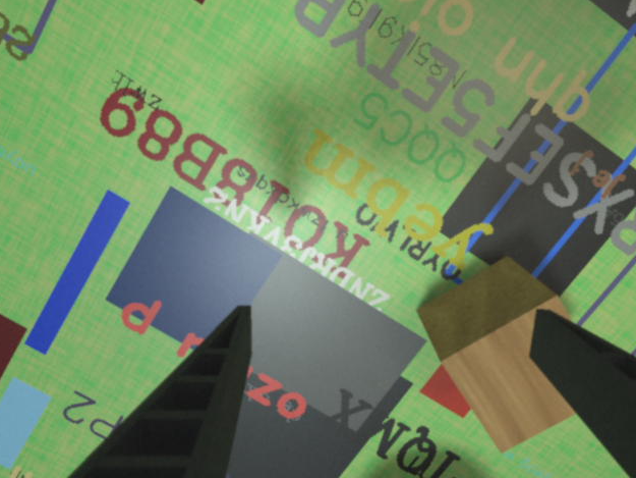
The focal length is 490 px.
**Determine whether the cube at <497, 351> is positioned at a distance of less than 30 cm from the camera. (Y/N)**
Y.

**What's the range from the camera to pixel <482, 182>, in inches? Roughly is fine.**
Approx. 8 in.

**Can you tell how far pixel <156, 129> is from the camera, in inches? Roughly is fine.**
Approx. 7 in.

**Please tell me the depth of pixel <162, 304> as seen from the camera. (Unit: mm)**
Approx. 205 mm.

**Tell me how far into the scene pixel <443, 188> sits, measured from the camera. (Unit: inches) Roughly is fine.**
Approx. 8 in.

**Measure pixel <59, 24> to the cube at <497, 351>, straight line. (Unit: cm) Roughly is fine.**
Approx. 19 cm.

